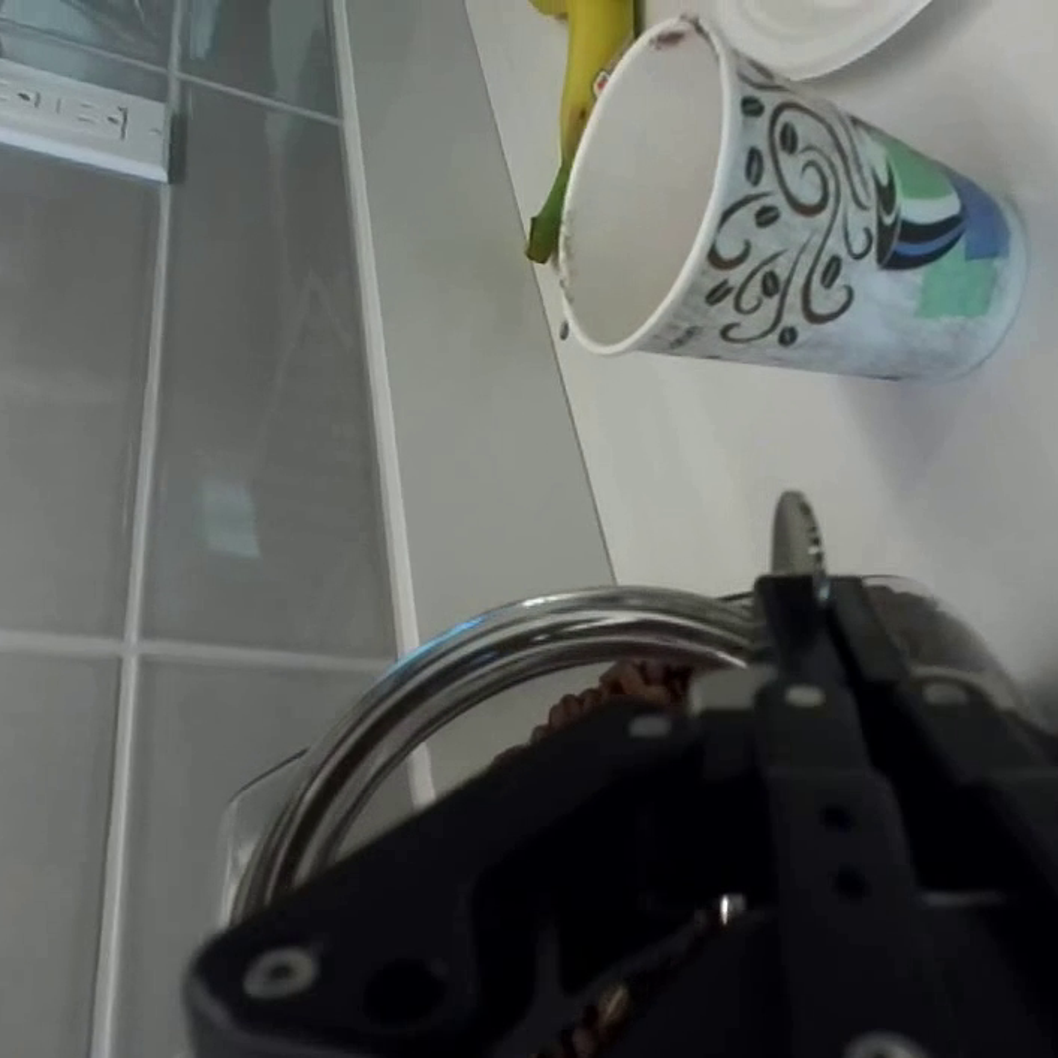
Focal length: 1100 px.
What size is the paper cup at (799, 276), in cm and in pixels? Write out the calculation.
Actual size ≈ 13.0 cm
Endpoints: (579, 145), (961, 373)
Size in pixels = √((961 − 579)² + (373 − 145)²) = 445 px
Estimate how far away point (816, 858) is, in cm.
9.2
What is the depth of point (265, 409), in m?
0.500
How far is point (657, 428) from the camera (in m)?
0.493
